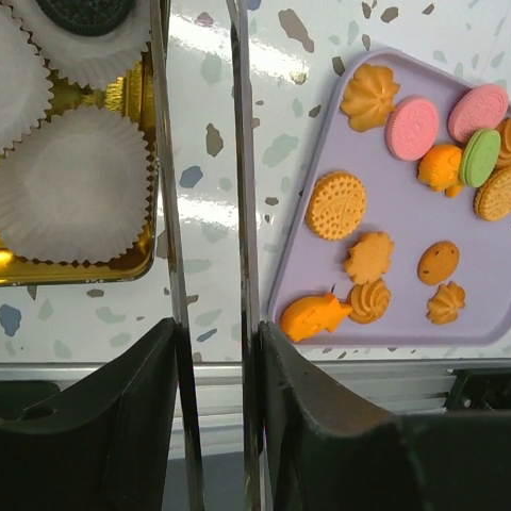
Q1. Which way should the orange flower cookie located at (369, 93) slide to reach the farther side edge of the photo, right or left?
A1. Left.

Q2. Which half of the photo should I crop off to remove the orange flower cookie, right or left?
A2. Right.

